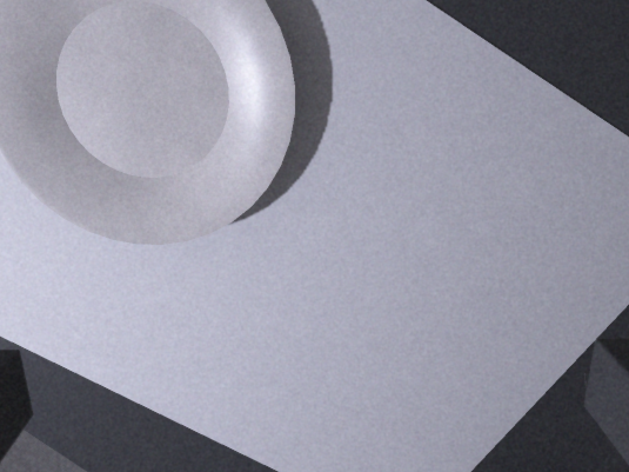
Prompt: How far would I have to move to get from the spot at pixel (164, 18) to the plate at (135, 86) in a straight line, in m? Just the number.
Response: 0.039

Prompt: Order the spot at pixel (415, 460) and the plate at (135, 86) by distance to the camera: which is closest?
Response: plate at (135, 86)

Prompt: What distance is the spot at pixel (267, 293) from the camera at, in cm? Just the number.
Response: 34.8

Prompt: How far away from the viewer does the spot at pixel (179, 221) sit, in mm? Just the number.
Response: 316

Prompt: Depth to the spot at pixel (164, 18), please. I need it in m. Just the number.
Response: 0.284

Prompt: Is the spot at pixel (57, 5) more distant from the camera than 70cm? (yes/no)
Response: No.

